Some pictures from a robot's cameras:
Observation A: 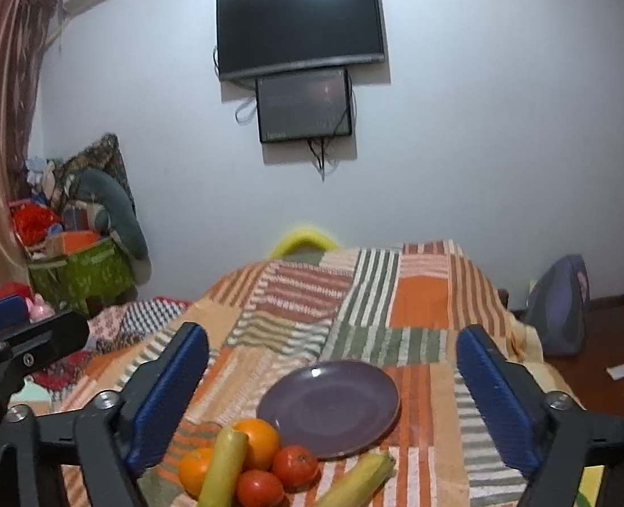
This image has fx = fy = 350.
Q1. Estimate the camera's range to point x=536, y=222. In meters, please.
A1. 1.41

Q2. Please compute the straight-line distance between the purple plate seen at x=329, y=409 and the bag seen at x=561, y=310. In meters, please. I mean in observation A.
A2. 1.29

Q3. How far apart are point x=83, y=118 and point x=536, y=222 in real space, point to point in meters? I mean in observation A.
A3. 2.49

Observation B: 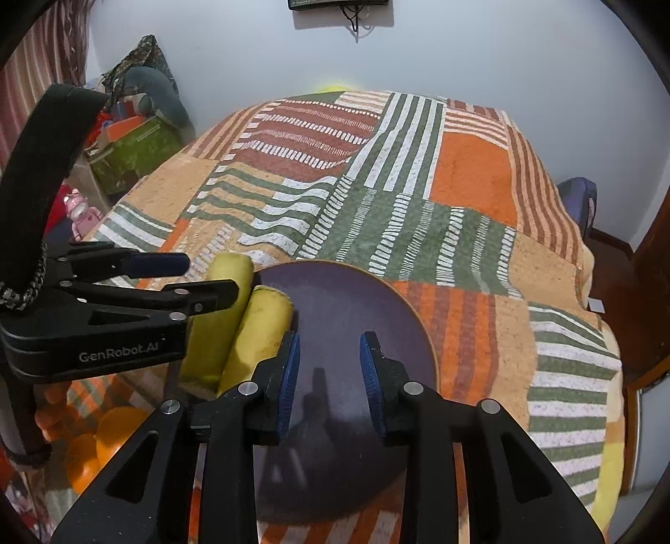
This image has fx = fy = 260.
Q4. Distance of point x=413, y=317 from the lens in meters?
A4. 0.16

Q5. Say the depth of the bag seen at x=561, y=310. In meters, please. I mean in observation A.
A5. 1.21

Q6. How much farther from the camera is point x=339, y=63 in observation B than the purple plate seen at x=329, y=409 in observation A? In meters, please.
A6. 0.38

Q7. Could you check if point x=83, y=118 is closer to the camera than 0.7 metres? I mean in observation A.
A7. no

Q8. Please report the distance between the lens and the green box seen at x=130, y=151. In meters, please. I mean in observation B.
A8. 0.92

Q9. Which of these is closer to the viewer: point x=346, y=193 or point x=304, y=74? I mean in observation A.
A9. point x=304, y=74

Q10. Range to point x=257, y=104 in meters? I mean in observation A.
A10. 1.39

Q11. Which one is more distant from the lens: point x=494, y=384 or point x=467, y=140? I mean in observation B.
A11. point x=467, y=140

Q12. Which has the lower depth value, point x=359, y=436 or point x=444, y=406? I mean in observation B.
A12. point x=444, y=406

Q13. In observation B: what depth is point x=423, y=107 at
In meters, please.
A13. 0.37

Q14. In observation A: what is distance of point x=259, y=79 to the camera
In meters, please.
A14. 1.35

